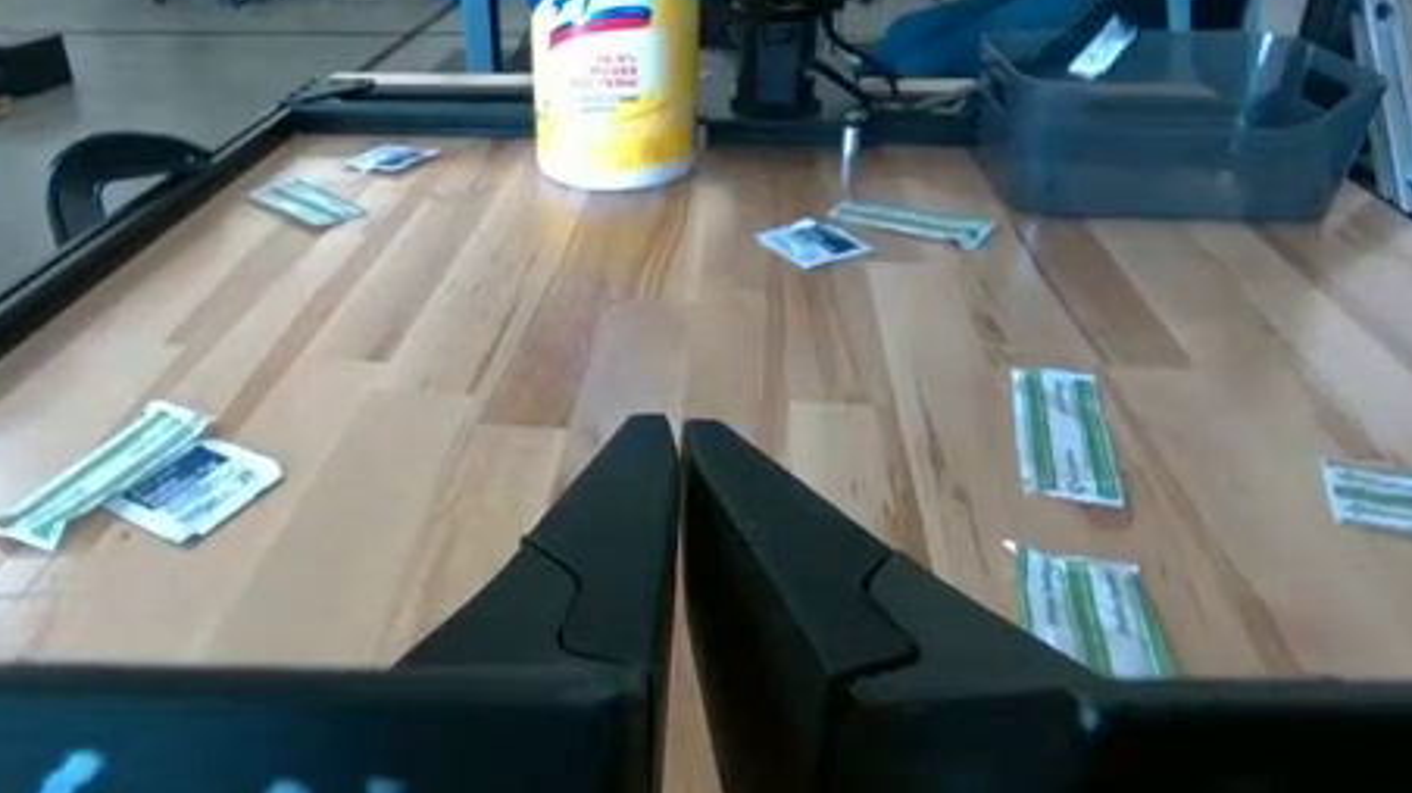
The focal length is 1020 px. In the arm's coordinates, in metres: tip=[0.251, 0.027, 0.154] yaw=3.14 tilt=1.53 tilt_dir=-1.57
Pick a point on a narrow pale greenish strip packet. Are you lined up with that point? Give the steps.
Narrow pale greenish strip packet: pixel (1085, 610)
Where the gripper would land if it went straight down: below the image
Gap right in the image ≈ 0.138 m
Gap up in the image ≈ 0.159 m
Image right, in the arm's axes = (cos(yaw), sin(yaw)) = (cos(3.14), sin(3.14)) = (-1.000, 0.002)
Image up, in the arm's axes = (-sin(yaw), cos(yaw)) = (-0.002, -1.000)
Move = gap right * image right + gap up * image up = 0.138 * (-1.000, 0.002) + 0.159 * (-0.002, -1.000) = (-0.138, -0.159) m
Goal = tip + move = (0.251, 0.027) + (-0.138, -0.159) = (0.113, -0.132) m
Length of the move = sqrt((-0.138)^2 + (-0.159)^2) = 0.211 m
Lined up (within 0.02 m)? 0.211 >= 0.02, so no
